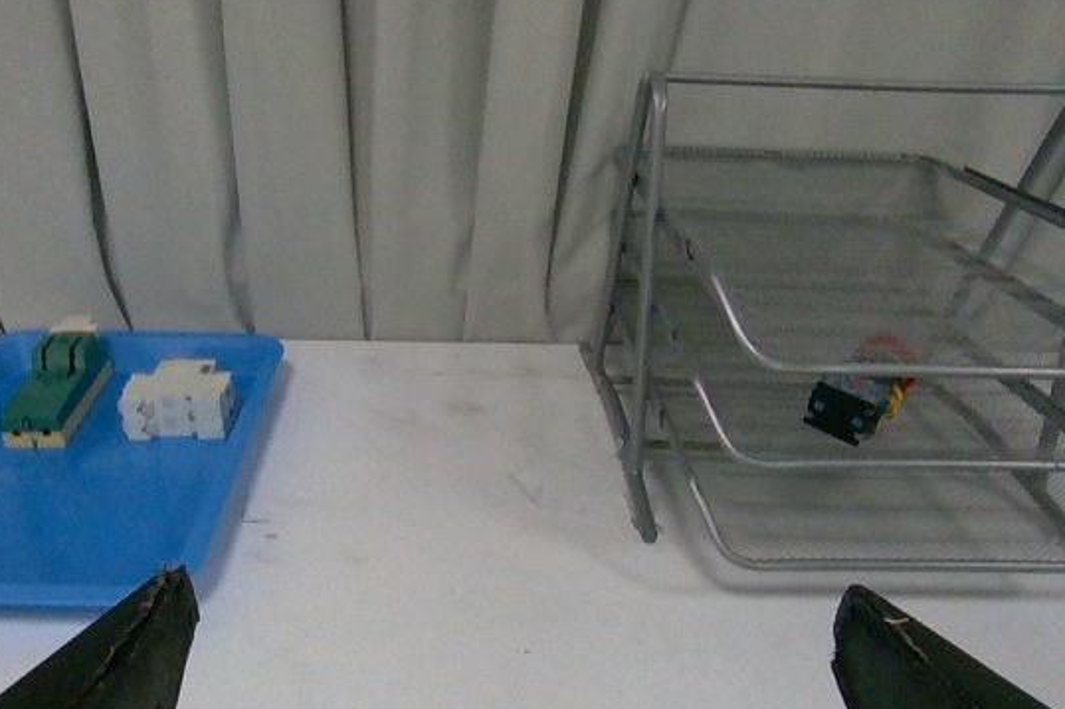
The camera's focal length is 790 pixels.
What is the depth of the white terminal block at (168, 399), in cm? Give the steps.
Physical span ≈ 8.4 cm
Endpoints: (119, 399), (232, 399)
Apparent span = 232 − 119 = 113 px
Depth = focal length × physical span / apparent span = 790 × 8.4 / 113 = 58.7 cm
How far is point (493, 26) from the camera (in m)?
0.588
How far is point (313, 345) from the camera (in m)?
0.746
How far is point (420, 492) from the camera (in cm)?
55.7
